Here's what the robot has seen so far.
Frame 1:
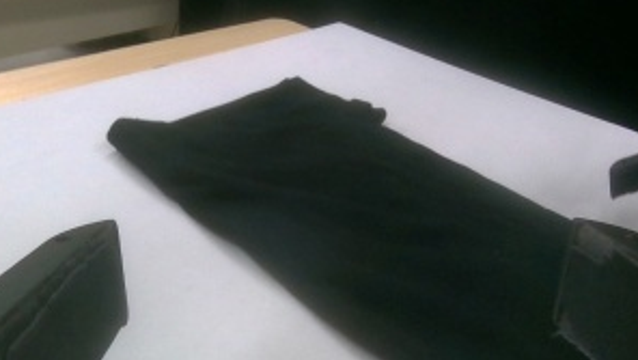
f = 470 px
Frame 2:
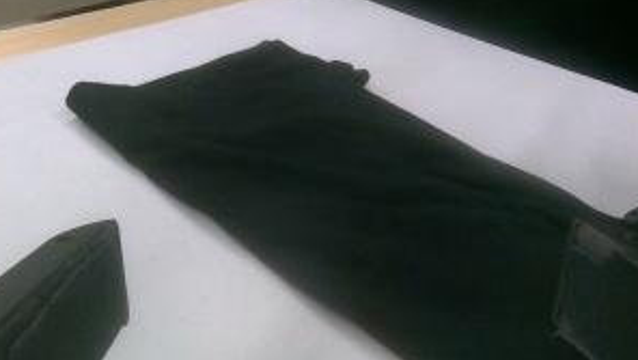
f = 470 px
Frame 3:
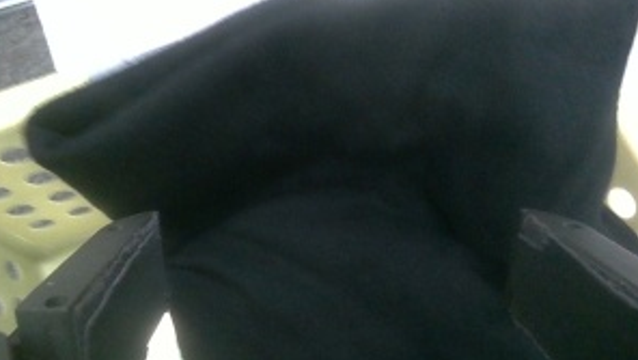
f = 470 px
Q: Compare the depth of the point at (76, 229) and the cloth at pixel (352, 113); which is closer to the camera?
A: the cloth at pixel (352, 113)
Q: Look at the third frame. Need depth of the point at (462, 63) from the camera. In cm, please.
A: approx. 15.3 cm
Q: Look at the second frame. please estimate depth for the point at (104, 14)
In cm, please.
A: approx. 48.0 cm
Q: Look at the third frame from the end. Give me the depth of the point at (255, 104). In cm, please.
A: approx. 36.7 cm
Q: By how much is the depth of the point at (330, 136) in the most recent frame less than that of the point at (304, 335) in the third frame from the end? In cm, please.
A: 5.4 cm
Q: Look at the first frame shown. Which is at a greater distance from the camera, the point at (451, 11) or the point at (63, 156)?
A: the point at (451, 11)
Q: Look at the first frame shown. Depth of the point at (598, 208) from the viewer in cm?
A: approx. 34.5 cm
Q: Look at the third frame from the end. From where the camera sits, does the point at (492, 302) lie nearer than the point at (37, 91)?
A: yes
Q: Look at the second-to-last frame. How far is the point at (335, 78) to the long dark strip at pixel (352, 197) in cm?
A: approx. 13.1 cm
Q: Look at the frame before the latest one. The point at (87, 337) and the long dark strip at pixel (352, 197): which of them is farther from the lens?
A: the long dark strip at pixel (352, 197)
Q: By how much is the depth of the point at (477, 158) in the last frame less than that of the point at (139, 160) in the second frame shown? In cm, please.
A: 10.2 cm
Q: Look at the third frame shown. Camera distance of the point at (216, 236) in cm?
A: approx. 17.2 cm
